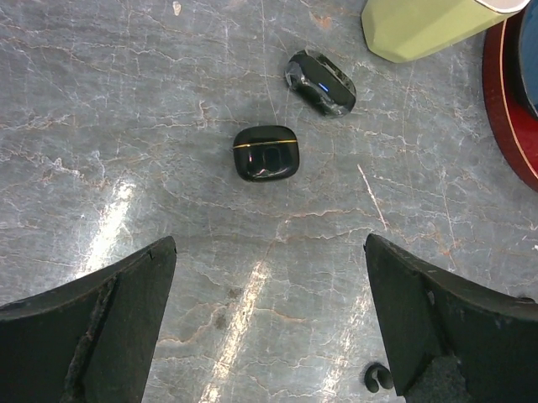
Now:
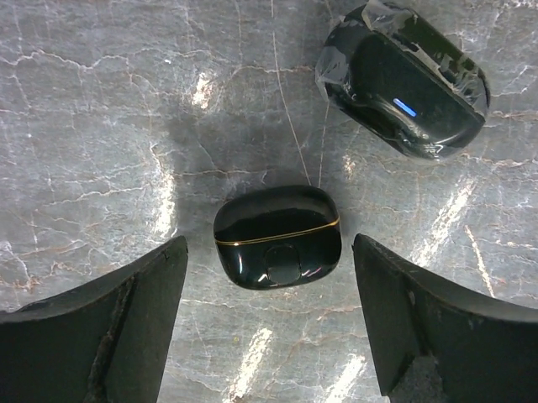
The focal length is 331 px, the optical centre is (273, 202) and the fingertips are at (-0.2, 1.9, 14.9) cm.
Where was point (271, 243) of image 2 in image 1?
[267, 145]
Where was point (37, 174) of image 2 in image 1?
[132, 110]
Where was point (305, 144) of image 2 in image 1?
[277, 112]
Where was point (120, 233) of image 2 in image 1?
[172, 152]
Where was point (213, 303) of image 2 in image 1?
[222, 206]
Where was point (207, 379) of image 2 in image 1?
[211, 273]
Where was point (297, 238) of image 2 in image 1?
[279, 145]
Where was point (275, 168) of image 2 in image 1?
[262, 122]
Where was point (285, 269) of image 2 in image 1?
[273, 163]
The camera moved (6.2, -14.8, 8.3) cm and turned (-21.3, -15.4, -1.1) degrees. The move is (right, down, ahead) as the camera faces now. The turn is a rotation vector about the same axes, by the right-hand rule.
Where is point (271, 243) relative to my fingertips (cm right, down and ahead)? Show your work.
In image 1: (267, 145)
Lens distortion: small
Without the rotation = (267, 145) rotated by (21.3, 15.4, 1.1) degrees = (368, -2)
Shift in y = -2 − 243 = -245 px
Pixels from centre = -2 − 202 = -204 px
Depth = (focal length × move down − pixels from centre × move ahead) ÷ shift = (331 × (-14.8) − (-204) × 8.3) ÷ (-245) = (-4898.8 − (-1693.2)) ÷ (-245) = -3205.6 ÷ (-245) = 13.1 cm
Right of the camera = (x − centre x) × depth ÷ focal length = (271 − 273) × 13.1 ÷ 331 = -0.1 cm
Down from the camera = (y − centre y) × depth ÷ focal length = (243 − 202) × 13.1 ÷ 331 = 1.6 cm
Offset = (right, down, depth) − fingertips = (-0.1, 1.6, 13.1) − (-0.2, 1.9, 14.9) = (0.1, -0.3, -1.8) cm
Would closing now pinch that exact spot? maybe
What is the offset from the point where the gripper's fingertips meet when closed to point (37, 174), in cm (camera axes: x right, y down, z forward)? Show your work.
In image 1: (132, 110)
Lens distortion: small
Without the rotation = (132, 110) rotated by (21.3, 15.4, 1.1) degrees = (216, -34)
Shift in y = -34 − 174 = -208 px
Pixels from centre = -34 − 202 = -236 px
Depth = (focal length × move down − pixels from centre × move ahead) ÷ shift = (331 × (-14.8) − (-236) × 8.3) ÷ (-208) = (-4898.8 − (-1958.8)) ÷ (-208) = -2940 ÷ (-208) = 14.1 cm
Right of the camera = (x − centre x) × depth ÷ focal length = (37 − 273) × 14.1 ÷ 331 = -10.1 cm
Down from the camera = (y − centre y) × depth ÷ focal length = (174 − 202) × 14.1 ÷ 331 = -1.2 cm
Offset = (right, down, depth) − fingertips = (-10.1, -1.2, 14.1) − (-0.2, 1.9, 14.9) = (-9.9, -3.1, -0.8) cm
Would closing now pinch that exact spot? no
